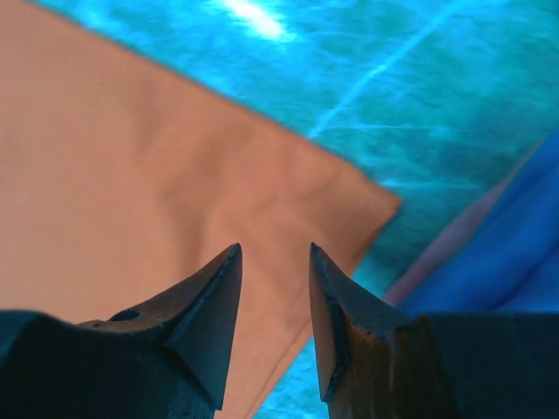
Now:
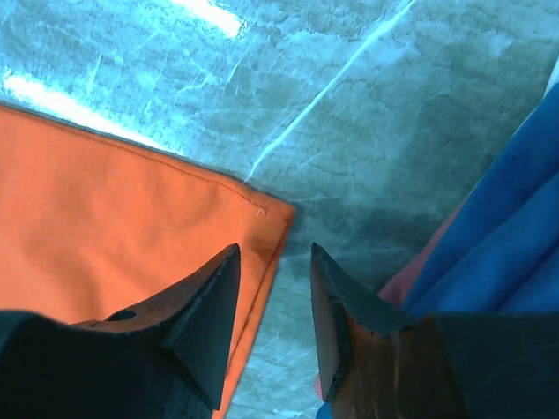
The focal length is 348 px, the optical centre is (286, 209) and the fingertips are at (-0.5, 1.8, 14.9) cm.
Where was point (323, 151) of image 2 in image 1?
[420, 81]
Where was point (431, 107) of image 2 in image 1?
[528, 49]
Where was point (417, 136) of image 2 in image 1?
[509, 76]
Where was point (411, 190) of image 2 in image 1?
[494, 128]
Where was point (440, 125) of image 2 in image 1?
[533, 68]
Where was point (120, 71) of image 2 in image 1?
out of view
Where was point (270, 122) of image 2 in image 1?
[377, 49]
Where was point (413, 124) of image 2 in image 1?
[507, 64]
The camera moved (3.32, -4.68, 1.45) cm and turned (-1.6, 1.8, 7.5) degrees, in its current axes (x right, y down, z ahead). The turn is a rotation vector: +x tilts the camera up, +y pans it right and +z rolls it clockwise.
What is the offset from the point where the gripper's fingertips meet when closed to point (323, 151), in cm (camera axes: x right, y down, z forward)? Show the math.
In image 1: (420, 81)
Lens distortion: small
Corrected for the turn = (420, 81) rotated by (1.6, -1.8, -7.5) degrees = (391, 56)
Disparity in y = 56 - 151 = -95 px
Pixels from centre = 56 - 209 = -153 px
Depth = (focal length · move down - pixels from centre · move ahead) / disparity = (348 · (-4.68) - (-153) · 1.45) / (-95) = (-1628.64 - (-221.85)) / (-95) = -1406.79 / (-95) = 14.8 cm
Right of the camera = (x - centre x) · depth / focal length = (323 - 286) · 14.8 / 348 = 1.6 cm
Down from the camera = (y - centre y) · depth / focal length = (151 - 209) · 14.8 / 348 = -2.5 cm
Offset = (right, down, depth) - fingertips = (1.6, -2.5, 14.8) - (-0.5, 1.8, 14.9) = (2.1, -4.3, -0.1) cm
Would closing now pinch that exact spot? no
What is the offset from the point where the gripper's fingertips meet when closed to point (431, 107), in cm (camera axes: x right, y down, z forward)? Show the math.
In image 1: (528, 49)
Lens distortion: small
Corrected for the turn = (528, 49) rotated by (1.6, -1.8, -7.5) degrees = (492, 11)
Disparity in y = 11 - 107 = -96 px
Pixels from centre = 11 - 209 = -198 px
Depth = (focal length · move down - pixels from centre · move ahead) / disparity = (348 · (-4.68) - (-198) · 1.45) / (-96) = (-1628.64 - (-287.1)) / (-96) = -1341.54 / (-96) = 14.0 cm
Right of the camera = (x - centre x) · depth / focal length = (431 - 286) · 14.0 / 348 = 5.8 cm
Down from the camera = (y - centre y) · depth / focal length = (107 - 209) · 14.0 / 348 = -4.1 cm
Offset = (right, down, depth) - fingertips = (5.8, -4.1, 14.0) - (-0.5, 1.8, 14.9) = (6.3, -5.9, -0.9) cm
Would closing now pinch that exact spot? no
